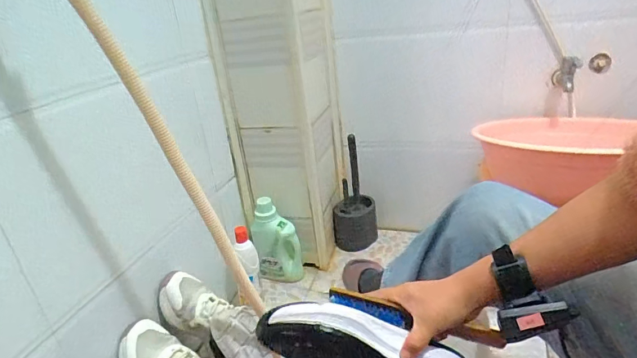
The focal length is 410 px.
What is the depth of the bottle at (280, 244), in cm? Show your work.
Opposite edges: (265, 196), (287, 282)
True size across the view ≈ 23.6 cm
Size in pixels = sqrt((287 - 265)^2 + (282 - 196)^2) = 89 px
Distance = focal length * true size / size in pixels = 410 * 23.6 / 89 = 108.7 cm
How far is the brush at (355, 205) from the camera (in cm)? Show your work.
Opposite edges: (348, 134), (357, 251)
True size across the view ≈ 34.2 cm
Size in pixels = sqrt((357 - 348)^2 + (251 - 134)^2) = 117 px
Distance = focal length * true size / size in pixels = 410 * 34.2 / 117 = 119.8 cm
